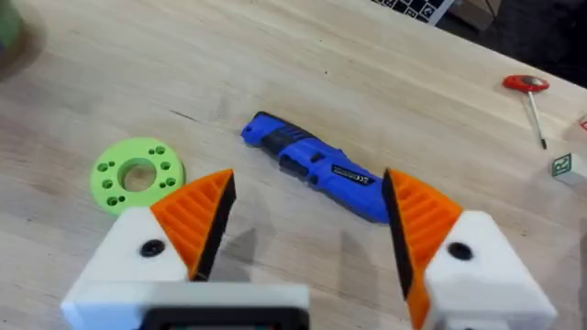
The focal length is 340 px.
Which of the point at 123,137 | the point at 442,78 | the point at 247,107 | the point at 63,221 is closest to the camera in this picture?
the point at 63,221

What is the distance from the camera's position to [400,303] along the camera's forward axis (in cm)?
37.3

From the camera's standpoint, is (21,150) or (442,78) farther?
(442,78)

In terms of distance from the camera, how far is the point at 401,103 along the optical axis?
0.482 meters

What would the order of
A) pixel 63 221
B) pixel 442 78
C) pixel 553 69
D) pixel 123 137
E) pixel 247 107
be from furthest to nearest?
pixel 553 69 → pixel 442 78 → pixel 247 107 → pixel 123 137 → pixel 63 221

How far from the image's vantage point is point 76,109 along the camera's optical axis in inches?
15.12

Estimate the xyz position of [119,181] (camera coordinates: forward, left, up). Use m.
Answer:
(0.347, 0.184, -0.022)

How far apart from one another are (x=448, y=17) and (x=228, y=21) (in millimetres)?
1831

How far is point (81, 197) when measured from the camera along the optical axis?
0.349 metres

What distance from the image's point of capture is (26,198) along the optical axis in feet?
1.109

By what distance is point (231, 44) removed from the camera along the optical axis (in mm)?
464

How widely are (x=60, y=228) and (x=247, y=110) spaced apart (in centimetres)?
23.7

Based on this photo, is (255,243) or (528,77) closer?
(255,243)

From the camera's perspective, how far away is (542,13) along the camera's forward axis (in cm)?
210.1

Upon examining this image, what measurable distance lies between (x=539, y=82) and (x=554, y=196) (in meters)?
0.187

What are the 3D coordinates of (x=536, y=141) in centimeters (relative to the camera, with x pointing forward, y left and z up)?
(50.5, -36.0, 2.8)

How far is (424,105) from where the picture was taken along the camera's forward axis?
489mm

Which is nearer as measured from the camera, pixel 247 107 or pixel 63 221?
pixel 63 221

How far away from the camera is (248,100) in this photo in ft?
1.424

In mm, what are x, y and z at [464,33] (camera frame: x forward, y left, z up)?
(1889, -942, 717)

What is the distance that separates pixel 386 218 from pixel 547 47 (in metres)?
2.239

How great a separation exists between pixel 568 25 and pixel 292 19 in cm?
242.2

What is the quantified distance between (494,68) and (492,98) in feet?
0.212
